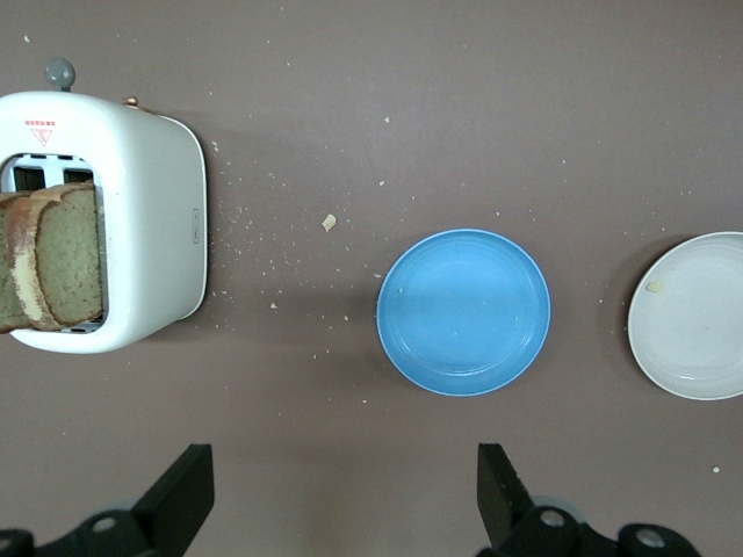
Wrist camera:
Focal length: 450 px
> With the blue plate at pixel (464,310) as the goal, is the required motion of the beige plate at pixel (690,315) to the left or to the right in the image?
A) right
B) left
B) left
> If the fingers spread to 31 cm, is the blue plate at pixel (464,310) too wide for them?
A) Yes
B) No
B) No
> Move the white toaster at pixel (150,231), not the camera: which way, horizontally, gets it centred in the image?
A) right
B) left
A) right
> To reach the beige plate at pixel (690,315), which vertical direction in the picture must the white toaster at pixel (150,231) travel?
A) down
B) up
A) down
